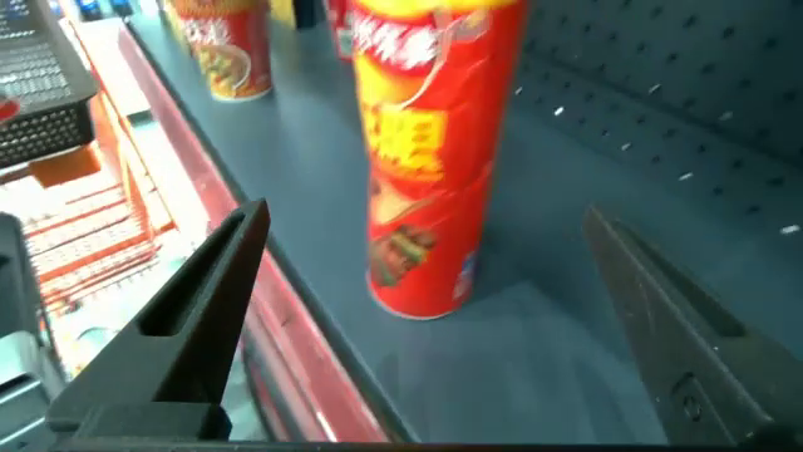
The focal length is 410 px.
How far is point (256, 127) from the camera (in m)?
0.43
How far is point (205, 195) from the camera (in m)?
0.39
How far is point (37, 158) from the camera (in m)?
0.57
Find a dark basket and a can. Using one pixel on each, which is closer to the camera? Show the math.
Dark basket: at (45, 77), depth ≈ 62.6 cm
Can: at (223, 24), depth ≈ 38.0 cm
Depths: 38.0 < 62.6
Closer to the camera: can
